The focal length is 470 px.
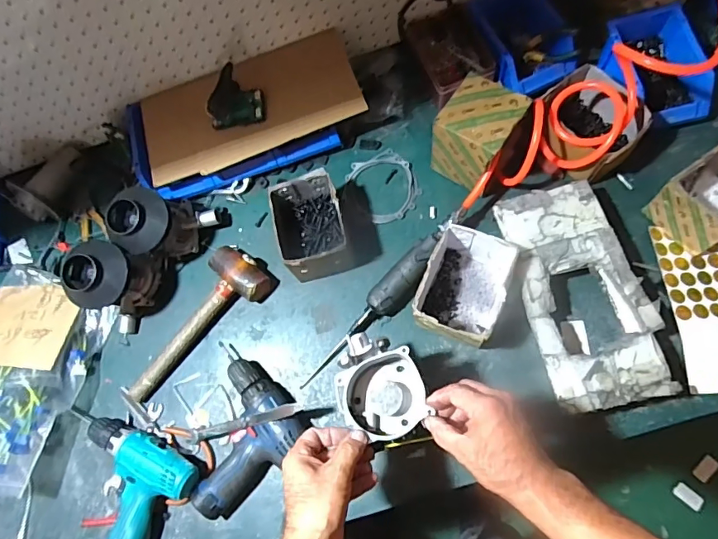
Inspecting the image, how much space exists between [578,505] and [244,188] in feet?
2.217

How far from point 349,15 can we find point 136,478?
2.595 ft

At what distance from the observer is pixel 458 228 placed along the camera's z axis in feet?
2.197

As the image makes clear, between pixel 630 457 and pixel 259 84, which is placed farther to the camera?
pixel 630 457

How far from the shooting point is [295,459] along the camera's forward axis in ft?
1.612

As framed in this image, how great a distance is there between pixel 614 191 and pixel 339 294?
47.3 cm

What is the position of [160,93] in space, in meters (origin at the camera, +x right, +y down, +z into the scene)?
(-0.343, -0.305, 0.813)

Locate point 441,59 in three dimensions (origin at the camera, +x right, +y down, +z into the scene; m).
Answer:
(0.148, -0.375, 0.840)

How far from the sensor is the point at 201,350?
76.9cm

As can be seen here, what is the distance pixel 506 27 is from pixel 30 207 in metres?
0.912

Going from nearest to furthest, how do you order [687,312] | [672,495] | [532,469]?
[532,469] < [687,312] < [672,495]

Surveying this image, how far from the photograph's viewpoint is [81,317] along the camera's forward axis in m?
0.769

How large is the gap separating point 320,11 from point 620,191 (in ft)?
1.862

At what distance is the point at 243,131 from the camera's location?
79.0 cm

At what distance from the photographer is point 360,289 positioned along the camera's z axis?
0.759 meters

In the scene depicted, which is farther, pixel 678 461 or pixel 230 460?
pixel 678 461

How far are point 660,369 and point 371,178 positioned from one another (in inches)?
19.94

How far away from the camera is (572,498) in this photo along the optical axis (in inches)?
15.87

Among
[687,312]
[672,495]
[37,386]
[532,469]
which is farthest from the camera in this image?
[672,495]

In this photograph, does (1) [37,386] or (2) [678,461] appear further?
(2) [678,461]

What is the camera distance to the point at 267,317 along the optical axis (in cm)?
77.0

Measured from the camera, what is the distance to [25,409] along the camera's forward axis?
721mm

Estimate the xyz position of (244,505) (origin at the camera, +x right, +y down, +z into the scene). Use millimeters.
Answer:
(-166, 342, 681)
